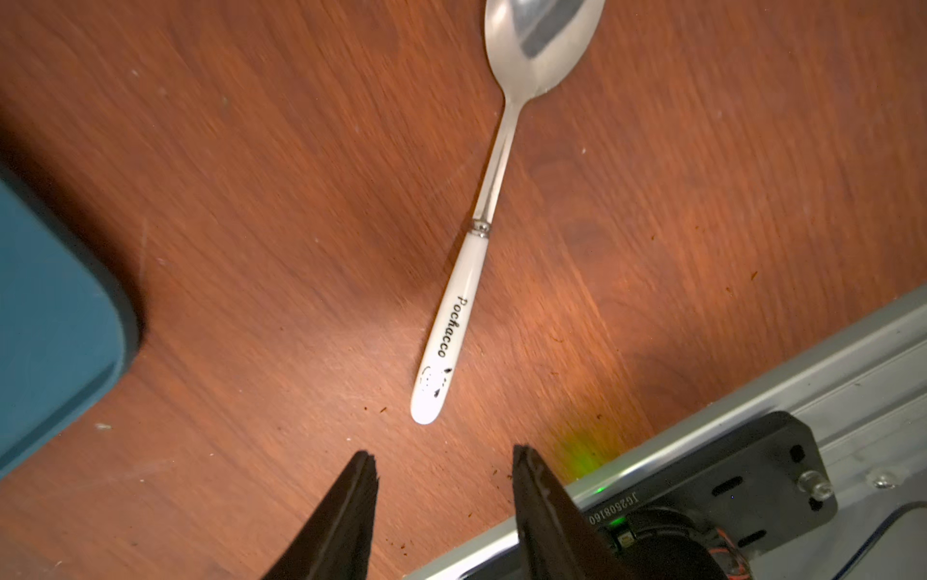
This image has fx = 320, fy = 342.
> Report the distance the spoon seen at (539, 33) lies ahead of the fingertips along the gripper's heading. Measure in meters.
0.076 m
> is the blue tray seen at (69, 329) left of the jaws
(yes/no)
Yes
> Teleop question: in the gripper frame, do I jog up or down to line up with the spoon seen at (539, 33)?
Up
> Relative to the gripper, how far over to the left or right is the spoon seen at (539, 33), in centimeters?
Right 3.1 cm
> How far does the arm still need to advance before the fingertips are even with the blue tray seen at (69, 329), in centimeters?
5.2 cm
